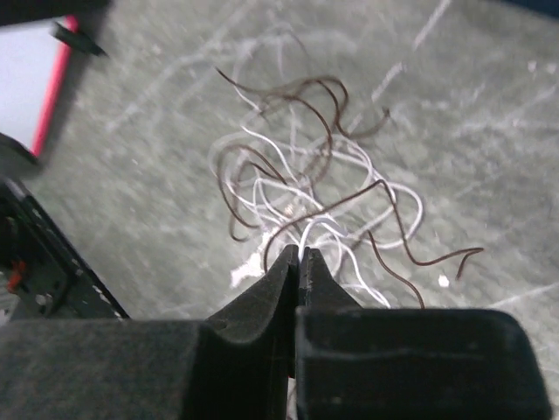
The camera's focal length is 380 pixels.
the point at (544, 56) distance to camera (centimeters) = 21.2
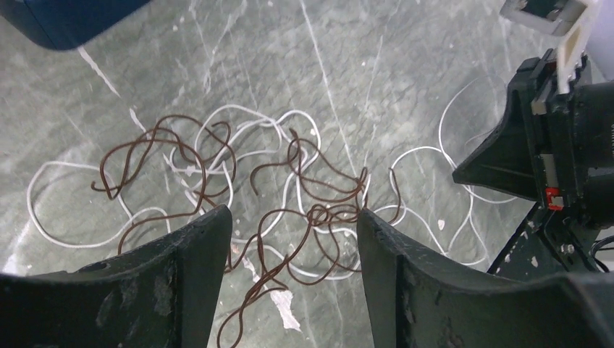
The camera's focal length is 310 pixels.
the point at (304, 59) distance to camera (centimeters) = 29.7
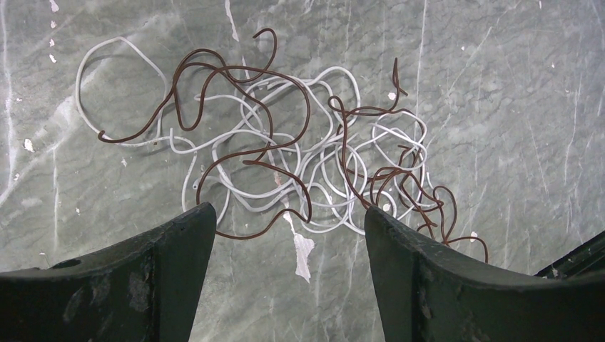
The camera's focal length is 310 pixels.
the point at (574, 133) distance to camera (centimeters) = 35.2
